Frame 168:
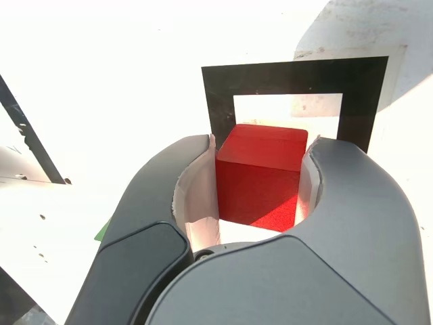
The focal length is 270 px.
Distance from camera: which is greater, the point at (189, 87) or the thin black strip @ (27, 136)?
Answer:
The thin black strip @ (27, 136).
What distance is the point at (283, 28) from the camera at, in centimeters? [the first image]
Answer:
About 13.3 cm.
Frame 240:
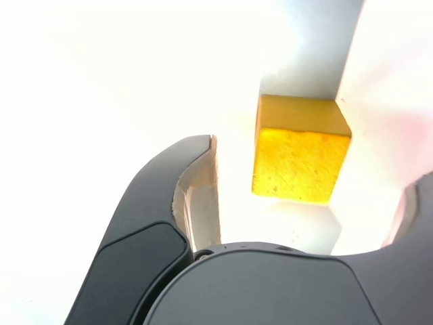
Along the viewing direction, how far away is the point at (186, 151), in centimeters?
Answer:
About 10.1 cm.
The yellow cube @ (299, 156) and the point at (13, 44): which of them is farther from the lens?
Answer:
The point at (13, 44).
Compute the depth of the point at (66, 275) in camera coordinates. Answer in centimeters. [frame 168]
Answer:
About 42.1 cm.
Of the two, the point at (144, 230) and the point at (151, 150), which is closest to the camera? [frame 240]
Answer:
The point at (144, 230).
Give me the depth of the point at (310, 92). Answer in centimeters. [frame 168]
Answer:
About 14.8 cm.
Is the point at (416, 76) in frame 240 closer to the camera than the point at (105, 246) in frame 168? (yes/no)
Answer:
No.
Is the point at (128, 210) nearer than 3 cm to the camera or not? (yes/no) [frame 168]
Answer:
No.
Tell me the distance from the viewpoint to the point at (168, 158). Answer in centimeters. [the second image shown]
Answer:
About 9.8 cm.
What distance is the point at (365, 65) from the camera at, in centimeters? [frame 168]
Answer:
About 13.2 cm.
